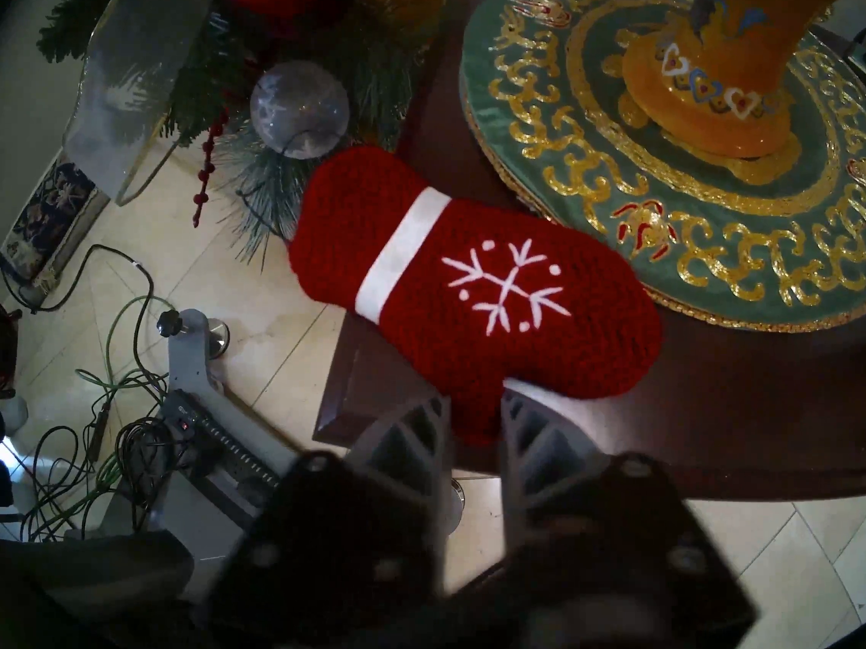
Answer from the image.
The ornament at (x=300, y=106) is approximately 7.4 cm in width.
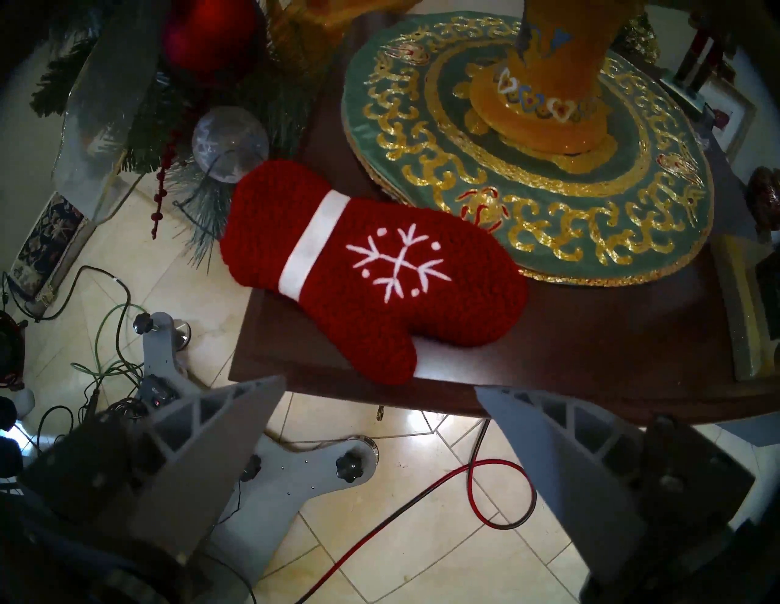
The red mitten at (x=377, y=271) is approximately 6.5 cm in width.
